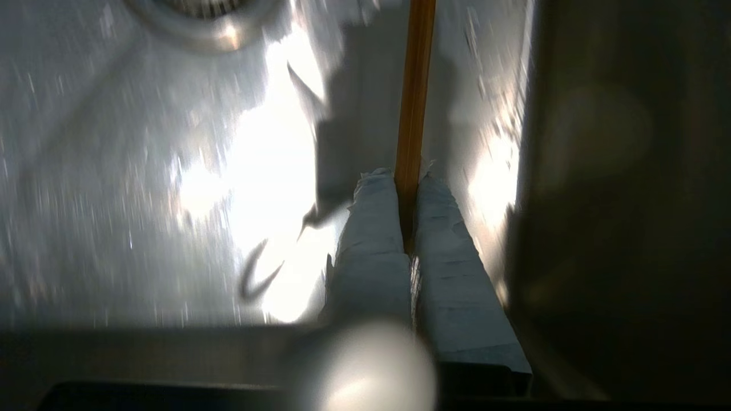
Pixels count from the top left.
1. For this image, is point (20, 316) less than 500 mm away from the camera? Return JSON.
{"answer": true}
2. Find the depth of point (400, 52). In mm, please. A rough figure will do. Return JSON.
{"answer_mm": 274}
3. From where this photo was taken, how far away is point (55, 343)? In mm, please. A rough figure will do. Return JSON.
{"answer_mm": 291}
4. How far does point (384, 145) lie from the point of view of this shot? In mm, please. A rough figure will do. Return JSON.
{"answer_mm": 288}
